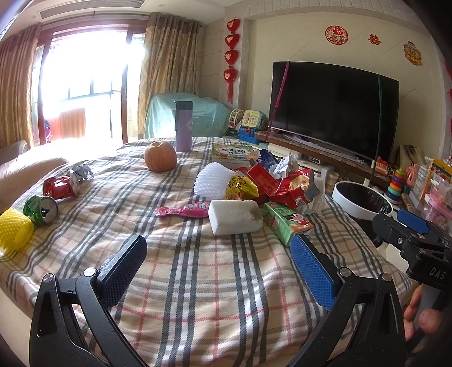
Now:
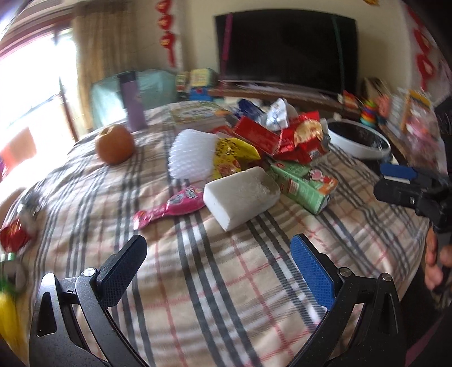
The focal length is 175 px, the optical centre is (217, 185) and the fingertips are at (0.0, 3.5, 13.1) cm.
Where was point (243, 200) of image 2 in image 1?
[231, 218]
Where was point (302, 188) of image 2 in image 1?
[281, 224]
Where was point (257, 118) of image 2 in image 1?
[269, 167]
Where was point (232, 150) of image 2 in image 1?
[240, 185]
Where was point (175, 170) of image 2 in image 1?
[197, 188]
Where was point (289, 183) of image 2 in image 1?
[273, 219]
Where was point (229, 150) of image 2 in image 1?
[238, 185]
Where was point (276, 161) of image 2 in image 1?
[271, 201]
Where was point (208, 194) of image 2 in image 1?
[211, 208]
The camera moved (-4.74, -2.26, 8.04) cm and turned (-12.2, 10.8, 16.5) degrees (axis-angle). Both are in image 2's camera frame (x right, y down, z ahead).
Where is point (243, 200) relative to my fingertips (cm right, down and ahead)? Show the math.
Same point in image 1: (231, 218)
Lens distortion: small
Corrected for the turn = (231, 218) rotated by (12.2, -10.8, -16.5) degrees = (202, 180)
Parallax in x = 202 - 243 = -41 px
Pixels from centre = 202 - 217 = -15 px
Depth = (focal length * move right - pixels from centre * move ahead) / parallax = (175 * (-4.74) - (-15) * 8.04) / (-41) = (-829.5 - (-120.6)) / (-41) = -708.9 / (-41) = 17.3 cm
Right of the camera = (x - centre x) * depth / focal length = (243 - 217) * 17.3 / 175 = 2.6 cm
Down from the camera = (y - centre y) * depth / focal length = (200 - 185) * 17.3 / 175 = 1.5 cm
Offset = (right, down, depth) - fingertips = (2.6, 1.5, 17.3) - (0.0, 3.5, 13.1) = (2.6, -2.0, 4.2) cm
Would closing now pinch that exact spot? no
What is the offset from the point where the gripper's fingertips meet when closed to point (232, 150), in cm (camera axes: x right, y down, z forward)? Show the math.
Same point in image 1: (240, 185)
Lens distortion: small
Corrected for the turn = (240, 185) rotated by (12.2, -10.8, -16.5) degrees = (201, 146)
Parallax in x = 201 - 232 = -31 px
Pixels from centre = 201 - 217 = -16 px
Depth = (focal length * move right - pixels from centre * move ahead) / parallax = (175 * (-4.74) - (-16) * 8.04) / (-31) = (-829.5 - (-128.64)) / (-31) = -700.86 / (-31) = 22.6 cm
Right of the camera: about 2.0 cm
Down from the camera: about -4.7 cm
Offset = (right, down, depth) - fingertips = (2.0, -4.7, 22.6) - (0.0, 3.5, 13.1) = (2.0, -8.2, 9.5) cm
Would closing now pinch that exact spot? no
